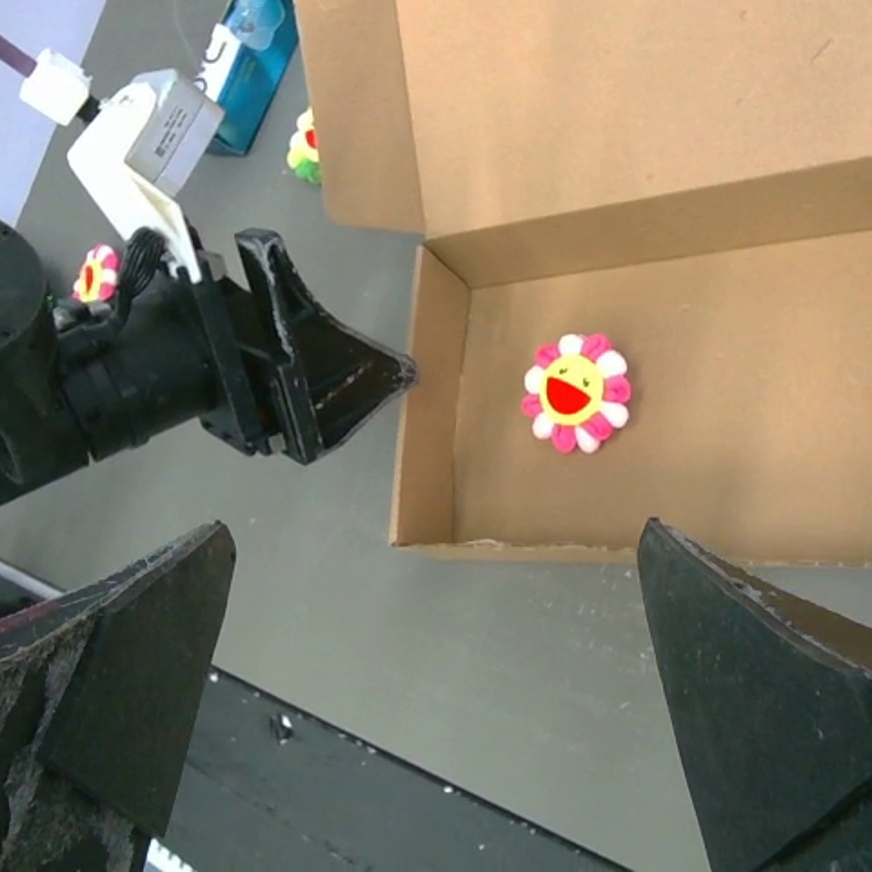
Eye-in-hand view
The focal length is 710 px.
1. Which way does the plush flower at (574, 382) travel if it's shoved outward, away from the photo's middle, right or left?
right
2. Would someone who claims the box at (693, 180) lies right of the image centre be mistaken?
no
